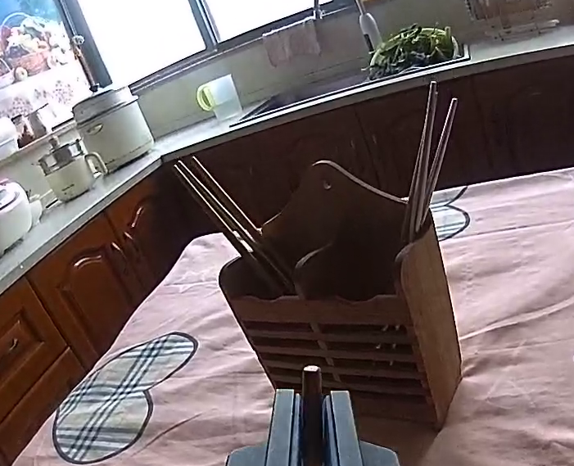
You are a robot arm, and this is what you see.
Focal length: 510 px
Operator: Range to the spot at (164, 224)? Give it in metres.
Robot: About 1.701 metres
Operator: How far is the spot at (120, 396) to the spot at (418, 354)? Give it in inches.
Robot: About 13.9 inches
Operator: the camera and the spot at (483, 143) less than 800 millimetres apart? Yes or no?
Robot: No
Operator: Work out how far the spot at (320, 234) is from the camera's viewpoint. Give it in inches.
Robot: About 14.8 inches
